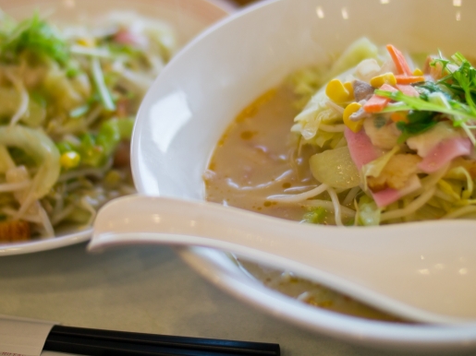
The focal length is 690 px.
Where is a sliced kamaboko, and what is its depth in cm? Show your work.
Position in the image: (445, 153)
Opposite edges: (420, 168), (469, 139)
Apparent span = sqrt((469 - 420)**2 + (168 - 139)**2) = 57 px
True span ~ 2.4 cm
Distance = focal length * true span / apparent span = 690 * 2.4 / 57 = 29.1 cm
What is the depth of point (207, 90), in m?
0.364
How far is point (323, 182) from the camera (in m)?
0.318
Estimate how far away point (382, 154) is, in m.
0.296
